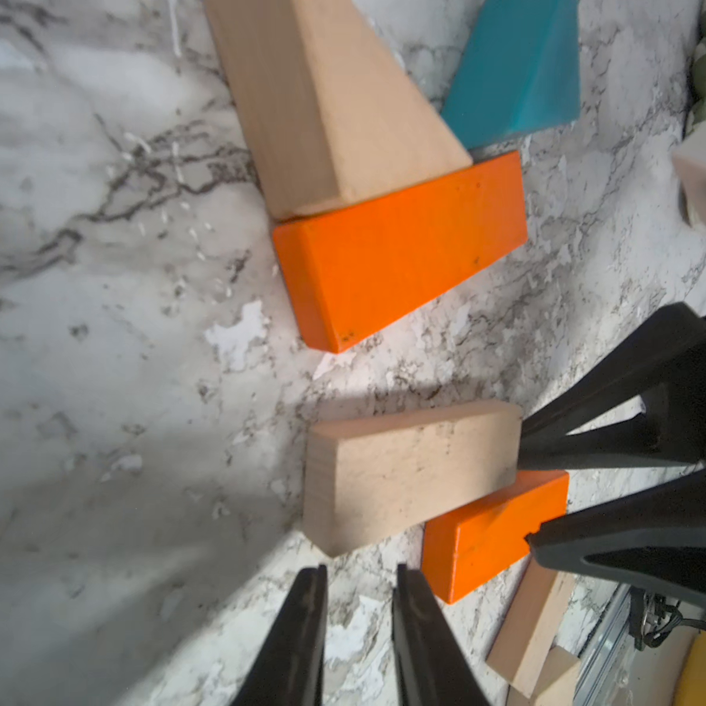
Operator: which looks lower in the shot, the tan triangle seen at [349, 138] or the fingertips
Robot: The fingertips
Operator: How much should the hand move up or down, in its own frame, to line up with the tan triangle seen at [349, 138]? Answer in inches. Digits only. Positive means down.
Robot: -3.5
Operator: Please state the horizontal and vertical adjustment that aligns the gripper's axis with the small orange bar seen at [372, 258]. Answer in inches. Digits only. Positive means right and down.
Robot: (0.2, -2.6)
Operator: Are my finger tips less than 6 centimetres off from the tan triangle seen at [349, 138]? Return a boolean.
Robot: False
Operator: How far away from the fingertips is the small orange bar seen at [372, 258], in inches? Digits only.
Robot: 2.9
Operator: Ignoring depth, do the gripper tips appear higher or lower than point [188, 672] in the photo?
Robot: Higher
